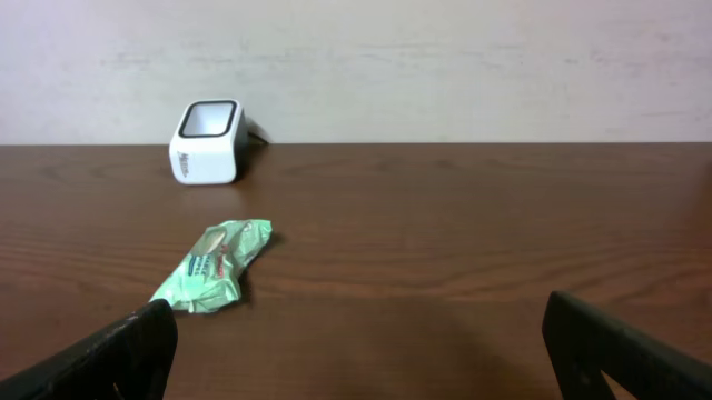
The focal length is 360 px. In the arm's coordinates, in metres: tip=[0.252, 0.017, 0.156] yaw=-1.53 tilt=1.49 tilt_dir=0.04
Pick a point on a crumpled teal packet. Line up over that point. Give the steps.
Crumpled teal packet: at (214, 267)
Spot straight below the gripper: below the picture
Offset right in the picture ≈ -0.122 m
Offset up in the picture ≈ 0.171 m
Picture right, in the arm's axes = (cos(yaw), sin(yaw)) = (cos(-1.53), sin(-1.53)) = (0.041, -0.999)
Picture up, in the arm's axes = (-sin(yaw), cos(yaw)) = (0.999, 0.041)
Move = offset right × picture right + offset up × picture up = -0.122 × (0.041, -0.999) + 0.171 × (0.999, 0.041) = (0.166, 0.129) m
New position = tip + move = (0.252, 0.017) + (0.166, 0.129) = (0.418, 0.146) m
Distance to move = √(0.166² + 0.129²) = 0.210 m
Already lined up (within 0.02 m)? 0.210 ≥ 0.02, so no
